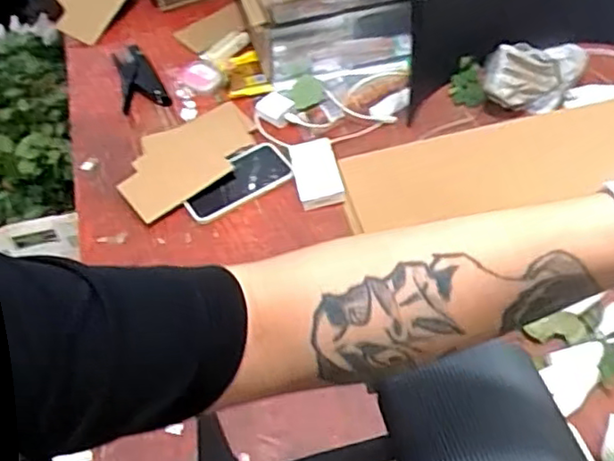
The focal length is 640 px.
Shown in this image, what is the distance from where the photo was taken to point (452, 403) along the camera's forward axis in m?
0.46

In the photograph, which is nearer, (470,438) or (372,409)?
(470,438)

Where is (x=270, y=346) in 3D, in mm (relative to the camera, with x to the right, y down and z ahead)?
(-19, 60, 336)

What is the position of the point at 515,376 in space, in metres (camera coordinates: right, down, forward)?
(0.160, 0.112, 0.494)

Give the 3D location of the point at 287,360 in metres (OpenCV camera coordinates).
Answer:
(-0.010, 0.068, 0.336)

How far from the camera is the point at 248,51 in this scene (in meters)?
1.09

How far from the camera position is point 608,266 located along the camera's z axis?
279 millimetres

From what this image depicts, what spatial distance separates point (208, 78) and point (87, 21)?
0.39m

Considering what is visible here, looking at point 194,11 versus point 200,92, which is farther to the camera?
point 194,11

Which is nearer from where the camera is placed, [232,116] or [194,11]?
[232,116]

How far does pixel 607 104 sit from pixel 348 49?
404mm

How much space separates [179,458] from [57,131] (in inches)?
68.09

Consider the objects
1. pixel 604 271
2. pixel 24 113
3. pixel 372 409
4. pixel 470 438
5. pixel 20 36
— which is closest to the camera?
pixel 604 271

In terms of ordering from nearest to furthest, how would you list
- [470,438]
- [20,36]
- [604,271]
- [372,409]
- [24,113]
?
[604,271] → [470,438] → [372,409] → [24,113] → [20,36]

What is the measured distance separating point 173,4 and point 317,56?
352mm

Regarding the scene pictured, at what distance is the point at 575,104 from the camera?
3.140 ft

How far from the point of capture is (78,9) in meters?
1.26

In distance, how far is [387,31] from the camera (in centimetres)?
103.5

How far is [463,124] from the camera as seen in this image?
946mm

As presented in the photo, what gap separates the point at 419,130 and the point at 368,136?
8.2 centimetres

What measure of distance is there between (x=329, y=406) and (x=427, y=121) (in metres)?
0.49

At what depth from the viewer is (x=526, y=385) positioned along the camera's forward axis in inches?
19.35

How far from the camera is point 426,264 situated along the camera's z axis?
31.2cm
